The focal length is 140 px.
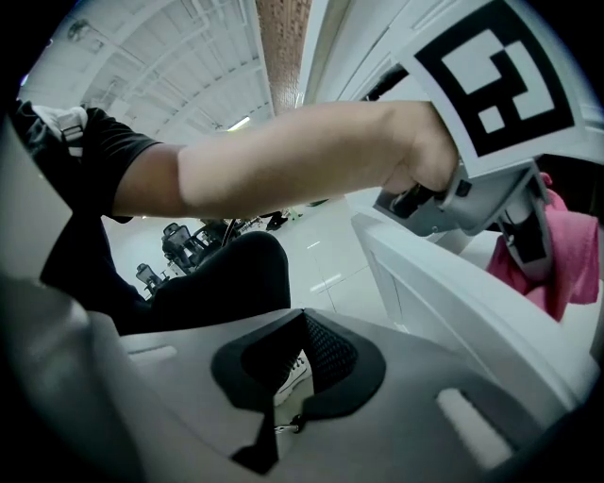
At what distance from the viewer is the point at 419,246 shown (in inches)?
2.84

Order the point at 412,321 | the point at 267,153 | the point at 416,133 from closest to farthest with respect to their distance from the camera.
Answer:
the point at 416,133, the point at 267,153, the point at 412,321

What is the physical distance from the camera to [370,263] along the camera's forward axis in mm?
169

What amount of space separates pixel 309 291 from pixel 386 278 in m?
0.660

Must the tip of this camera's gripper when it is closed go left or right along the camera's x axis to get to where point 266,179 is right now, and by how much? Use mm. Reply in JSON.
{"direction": "left", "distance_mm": 24}

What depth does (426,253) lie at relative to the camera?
66mm

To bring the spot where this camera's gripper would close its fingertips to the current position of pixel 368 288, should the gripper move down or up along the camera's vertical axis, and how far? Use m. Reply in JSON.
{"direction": "down", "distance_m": 0.154}

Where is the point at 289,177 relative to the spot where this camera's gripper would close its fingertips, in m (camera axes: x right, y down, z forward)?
(-0.005, -0.102, 0.002)

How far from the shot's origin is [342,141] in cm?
9.0

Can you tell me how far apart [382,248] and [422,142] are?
0.083m

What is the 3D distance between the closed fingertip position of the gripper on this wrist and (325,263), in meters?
0.806

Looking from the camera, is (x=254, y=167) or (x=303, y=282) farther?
(x=303, y=282)

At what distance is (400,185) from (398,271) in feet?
0.238

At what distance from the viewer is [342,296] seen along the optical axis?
1.957ft

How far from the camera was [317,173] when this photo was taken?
0.346ft

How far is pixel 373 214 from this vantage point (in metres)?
0.577

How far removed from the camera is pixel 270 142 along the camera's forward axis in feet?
0.323

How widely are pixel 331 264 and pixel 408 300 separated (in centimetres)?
74.8

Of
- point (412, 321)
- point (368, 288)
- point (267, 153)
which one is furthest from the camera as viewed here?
point (368, 288)

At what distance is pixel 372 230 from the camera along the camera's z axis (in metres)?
0.117

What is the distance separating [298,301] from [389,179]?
0.730m

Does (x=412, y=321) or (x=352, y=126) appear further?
(x=412, y=321)

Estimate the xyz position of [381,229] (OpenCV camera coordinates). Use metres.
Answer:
(0.063, -0.008, 0.109)

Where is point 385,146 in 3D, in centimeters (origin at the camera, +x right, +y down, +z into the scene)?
(5.8, -6.7, 8.4)

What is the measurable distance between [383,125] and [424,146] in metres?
0.031

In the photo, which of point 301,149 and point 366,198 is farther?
point 366,198

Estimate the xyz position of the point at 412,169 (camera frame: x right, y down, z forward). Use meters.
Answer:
(0.083, -0.053, 0.087)
